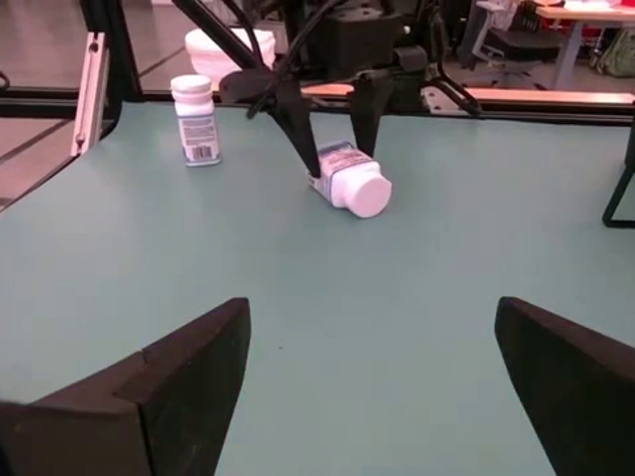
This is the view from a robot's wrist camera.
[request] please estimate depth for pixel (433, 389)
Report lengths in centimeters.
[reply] ~23.2 centimeters
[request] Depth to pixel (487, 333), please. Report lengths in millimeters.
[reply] ~264 millimeters
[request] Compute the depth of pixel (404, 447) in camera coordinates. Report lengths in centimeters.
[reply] ~20.7 centimeters
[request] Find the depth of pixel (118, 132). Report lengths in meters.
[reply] ~0.510 meters
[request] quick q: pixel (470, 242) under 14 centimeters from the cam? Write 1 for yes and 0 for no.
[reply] 0
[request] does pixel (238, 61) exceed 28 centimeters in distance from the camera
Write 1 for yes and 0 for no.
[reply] 1
